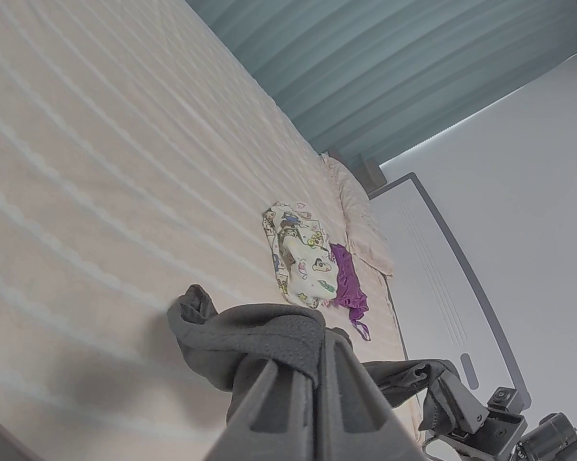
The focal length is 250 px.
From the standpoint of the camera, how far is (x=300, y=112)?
1579 millimetres

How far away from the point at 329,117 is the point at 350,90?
0.24 m

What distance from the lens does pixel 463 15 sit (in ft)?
3.21

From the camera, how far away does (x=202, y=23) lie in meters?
0.89

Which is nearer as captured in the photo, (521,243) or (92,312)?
(92,312)

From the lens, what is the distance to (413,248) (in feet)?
4.13

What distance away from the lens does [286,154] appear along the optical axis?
0.99m

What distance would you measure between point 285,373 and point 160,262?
1.100ft

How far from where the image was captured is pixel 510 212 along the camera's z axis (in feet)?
3.20

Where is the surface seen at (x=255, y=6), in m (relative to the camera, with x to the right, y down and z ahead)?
(-0.221, -1.265, 1.086)

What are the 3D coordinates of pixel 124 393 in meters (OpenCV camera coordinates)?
(-0.187, 0.186, 0.226)

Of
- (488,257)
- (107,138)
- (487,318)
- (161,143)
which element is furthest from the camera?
(488,257)

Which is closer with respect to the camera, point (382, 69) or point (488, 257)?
point (488, 257)

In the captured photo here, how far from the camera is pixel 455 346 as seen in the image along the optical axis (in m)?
0.86

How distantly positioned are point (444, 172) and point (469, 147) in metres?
0.27

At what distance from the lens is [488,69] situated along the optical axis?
120.9 centimetres

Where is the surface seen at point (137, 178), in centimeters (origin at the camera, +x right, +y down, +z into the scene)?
(-25.0, -8.1, 37.1)

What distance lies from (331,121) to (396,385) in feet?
5.63

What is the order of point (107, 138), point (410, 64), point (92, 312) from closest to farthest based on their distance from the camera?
point (92, 312), point (107, 138), point (410, 64)

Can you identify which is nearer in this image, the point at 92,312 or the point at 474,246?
the point at 92,312

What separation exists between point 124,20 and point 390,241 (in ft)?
5.02

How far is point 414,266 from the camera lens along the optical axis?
120.0cm

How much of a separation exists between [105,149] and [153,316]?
265 mm
